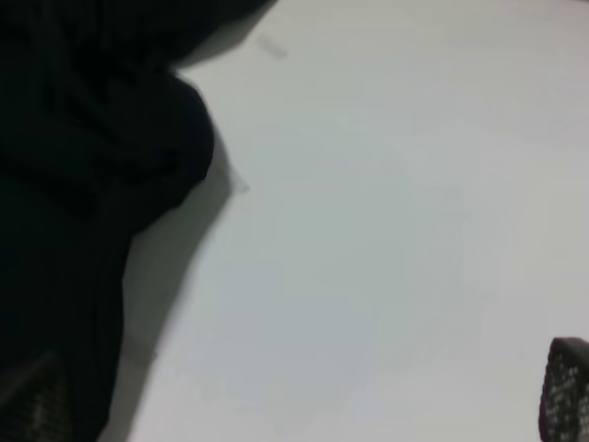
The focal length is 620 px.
In this picture, how far from the camera is the spot at (478, 363)?
Answer:
Around 37.7 cm.
I want the depth gap: how far behind the spot at (221, 315) is the spot at (177, 50)?
Answer:
14.7 cm, approximately.
Along the viewing direction, how far away is the spot at (2, 283)?
Answer:
35.8 cm, roughly.
If I'm looking through this camera, how far away is the spot at (171, 425)?
Answer:
It's 33.9 cm away.
Measure how far the spot at (197, 413) and the spot at (478, 363) are from each other.
Answer:
Just about 16.7 cm.
Let me know the depth of the spot at (197, 413).
Answer:
The depth is 34.3 cm.
